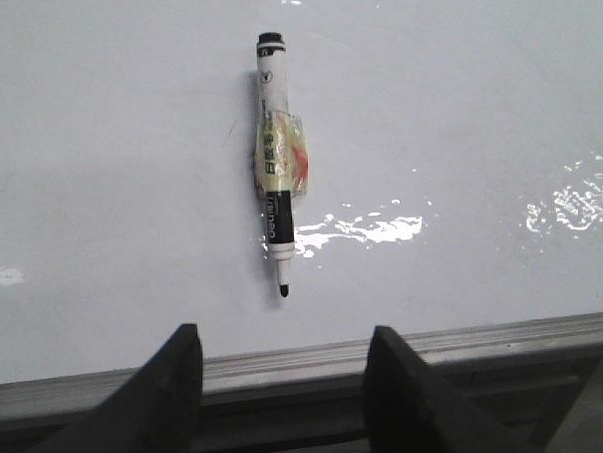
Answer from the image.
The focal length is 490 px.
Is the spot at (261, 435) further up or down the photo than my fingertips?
Down

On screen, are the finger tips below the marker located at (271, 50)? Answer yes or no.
Yes

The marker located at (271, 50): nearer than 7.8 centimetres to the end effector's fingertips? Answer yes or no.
No

